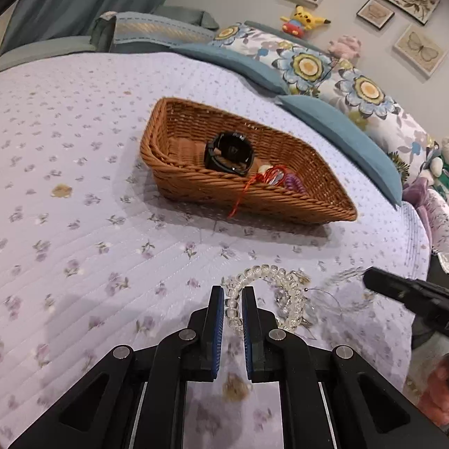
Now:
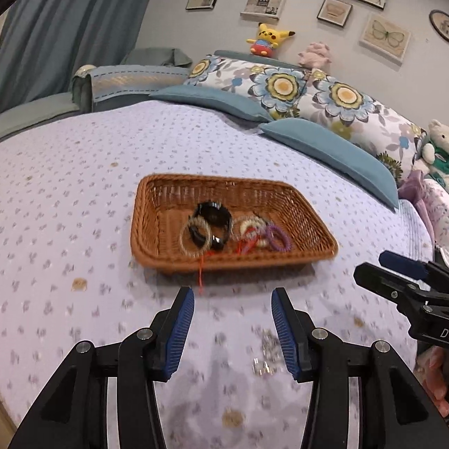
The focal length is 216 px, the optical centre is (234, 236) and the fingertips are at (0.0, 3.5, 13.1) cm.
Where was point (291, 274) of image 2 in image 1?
[304, 231]
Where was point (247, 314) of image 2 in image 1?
[259, 260]
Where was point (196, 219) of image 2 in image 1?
[214, 147]
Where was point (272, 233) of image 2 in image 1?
[290, 183]
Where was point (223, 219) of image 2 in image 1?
[243, 154]
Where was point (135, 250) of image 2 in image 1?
[146, 152]
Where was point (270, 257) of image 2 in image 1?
[292, 197]
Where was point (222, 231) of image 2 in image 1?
[238, 166]
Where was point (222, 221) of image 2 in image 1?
[240, 158]
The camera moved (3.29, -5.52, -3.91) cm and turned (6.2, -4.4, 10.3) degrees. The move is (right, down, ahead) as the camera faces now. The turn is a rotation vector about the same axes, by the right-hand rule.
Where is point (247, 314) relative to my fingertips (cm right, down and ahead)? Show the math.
In image 1: (259, 260)
Lens distortion: small
Corrected for the turn = (259, 260) rotated by (-6.2, 4.4, -10.3) degrees = (283, 278)
Shift in x = 283 - 247 = 36 px
Pixels from centre = 283 - 234 = 49 px
Depth = (focal length · move right - pixels from centre · move ahead) / shift = (216 · 3.29 - 49 · (-3.91)) / 36 = (710.64 - (-191.59)) / 36 = 902.23 / 36 = 25.1 cm
Right of the camera ≈ 1.6 cm
Down from the camera ≈ 9.5 cm
From the fingertips = (right, down, depth) - fingertips = (1.6, 9.5, 25.1) - (0.0, 3.5, 13.1) = (1.6, 6.0, 12.0) cm
Between the fingers? no
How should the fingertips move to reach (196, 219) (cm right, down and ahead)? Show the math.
In image 1: (214, 147)
Lens distortion: too large to triangulate
Estimated depth ≈ 28.5 cm
Right of the camera = (x - centre x) · depth / focal length = (196 - 234) · 28.5 / 216 = -5.0 cm
Down from the camera = (y - centre y) · depth / focal length = (219 - 236) · 28.5 / 216 = -2.2 cm
From the fingertips = (right, down, depth) - fingertips = (-5.0, -2.2, 28.5) - (0.0, 3.5, 13.1) = (-5.0, -5.7, 15.4) cm
Between the fingers? no
